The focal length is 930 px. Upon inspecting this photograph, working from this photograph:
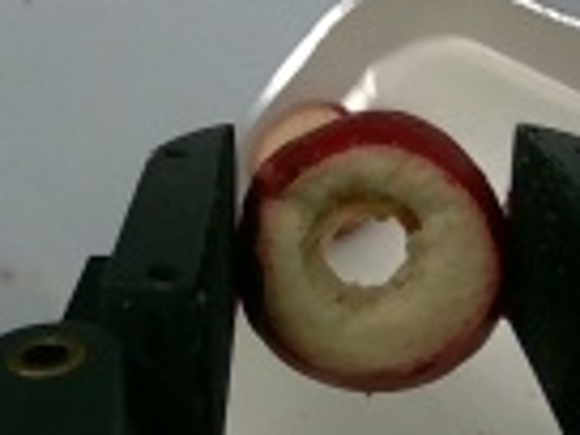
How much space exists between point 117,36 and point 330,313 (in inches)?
8.11

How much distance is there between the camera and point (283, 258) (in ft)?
0.278

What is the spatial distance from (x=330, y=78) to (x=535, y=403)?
0.090m

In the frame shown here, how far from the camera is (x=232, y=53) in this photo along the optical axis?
25.1 centimetres

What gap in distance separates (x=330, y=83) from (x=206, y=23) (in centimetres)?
5.3

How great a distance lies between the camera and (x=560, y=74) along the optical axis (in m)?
0.201

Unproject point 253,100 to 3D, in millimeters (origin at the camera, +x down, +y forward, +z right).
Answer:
(-31, 242, -9)

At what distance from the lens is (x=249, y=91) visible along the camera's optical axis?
24.3cm

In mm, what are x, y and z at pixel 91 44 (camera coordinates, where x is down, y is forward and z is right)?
(-52, 276, -60)

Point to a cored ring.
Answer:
[373, 249]

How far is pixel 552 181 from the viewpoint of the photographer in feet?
0.288

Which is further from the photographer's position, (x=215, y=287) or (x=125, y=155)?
(x=125, y=155)

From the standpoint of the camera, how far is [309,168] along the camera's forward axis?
0.084m

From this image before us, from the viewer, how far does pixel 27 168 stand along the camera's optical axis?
26.9 centimetres

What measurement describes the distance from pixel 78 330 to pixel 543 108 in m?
0.152

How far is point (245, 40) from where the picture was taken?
25.1 cm
